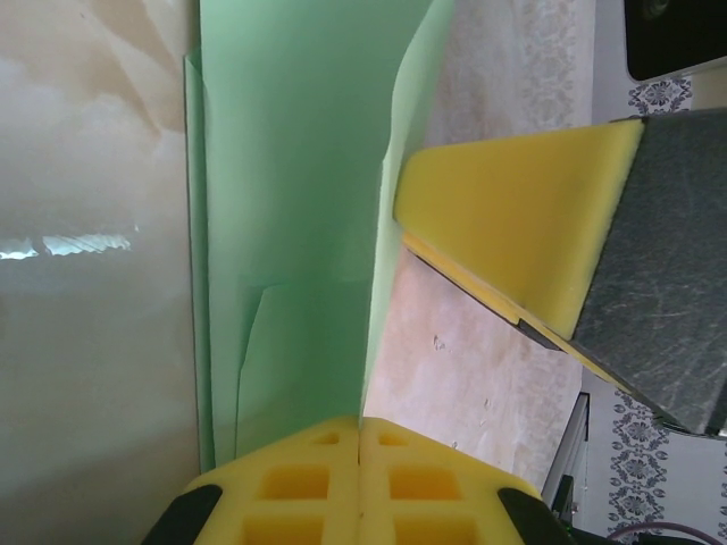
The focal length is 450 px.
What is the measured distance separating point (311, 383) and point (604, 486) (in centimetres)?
78.4

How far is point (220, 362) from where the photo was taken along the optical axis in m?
0.09

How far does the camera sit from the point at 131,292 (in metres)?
0.07

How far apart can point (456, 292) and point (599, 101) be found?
1.902ft

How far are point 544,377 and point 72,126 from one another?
382 millimetres

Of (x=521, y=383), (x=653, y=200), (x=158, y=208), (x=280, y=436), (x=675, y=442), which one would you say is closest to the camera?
(x=653, y=200)

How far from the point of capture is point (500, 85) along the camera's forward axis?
0.751 feet

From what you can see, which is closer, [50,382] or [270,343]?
[50,382]

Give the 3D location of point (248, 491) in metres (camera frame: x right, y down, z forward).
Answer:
(-0.015, 0.030, 0.063)

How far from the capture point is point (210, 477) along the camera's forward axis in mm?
66

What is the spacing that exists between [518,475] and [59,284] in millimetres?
323

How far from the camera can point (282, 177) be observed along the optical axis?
0.304 ft

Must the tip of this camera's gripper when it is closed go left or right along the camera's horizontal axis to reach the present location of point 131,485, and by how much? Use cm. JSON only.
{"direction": "left", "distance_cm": 3.8}

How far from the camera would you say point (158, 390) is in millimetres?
76

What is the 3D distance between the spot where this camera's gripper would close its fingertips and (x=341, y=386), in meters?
0.01

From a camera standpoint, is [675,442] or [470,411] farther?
[675,442]

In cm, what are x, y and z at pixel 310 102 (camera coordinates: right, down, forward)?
(-1.0, -3.6, 9.4)

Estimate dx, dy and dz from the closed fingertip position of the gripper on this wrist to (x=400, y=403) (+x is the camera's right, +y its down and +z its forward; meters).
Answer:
(0.014, 0.009, 0.058)

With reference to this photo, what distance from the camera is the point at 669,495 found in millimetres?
652

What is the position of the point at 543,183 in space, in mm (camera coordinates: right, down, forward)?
(24, -12, 58)

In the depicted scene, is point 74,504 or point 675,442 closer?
point 74,504

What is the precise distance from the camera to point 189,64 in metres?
0.08

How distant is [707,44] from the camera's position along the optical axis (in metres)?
0.11

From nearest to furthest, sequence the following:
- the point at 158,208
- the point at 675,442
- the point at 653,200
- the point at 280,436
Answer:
the point at 653,200 < the point at 158,208 < the point at 280,436 < the point at 675,442

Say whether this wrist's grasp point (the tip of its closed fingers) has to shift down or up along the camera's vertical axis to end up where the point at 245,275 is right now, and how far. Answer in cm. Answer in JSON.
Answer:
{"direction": "up", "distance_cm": 3.4}

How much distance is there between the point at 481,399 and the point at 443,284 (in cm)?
8.1

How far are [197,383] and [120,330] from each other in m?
0.02
